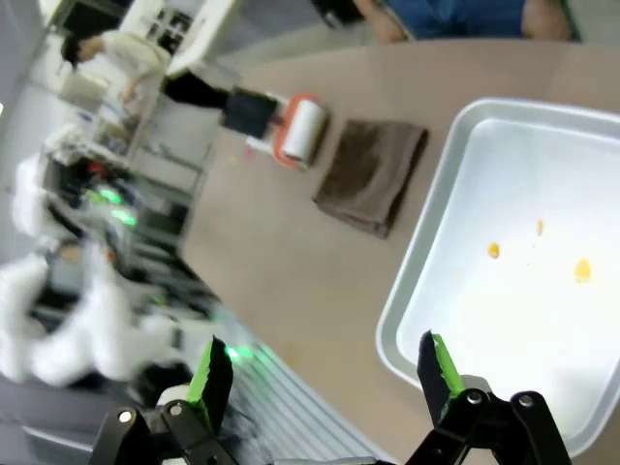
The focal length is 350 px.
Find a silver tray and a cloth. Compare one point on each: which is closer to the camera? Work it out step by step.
Silver tray: pixel (526, 183), depth ≈ 35.4 cm
Cloth: pixel (378, 152), depth ≈ 52.0 cm
Depths: 35.4 < 52.0
Answer: silver tray
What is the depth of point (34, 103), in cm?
373.6
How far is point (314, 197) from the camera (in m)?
0.601
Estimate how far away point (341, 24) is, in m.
2.028
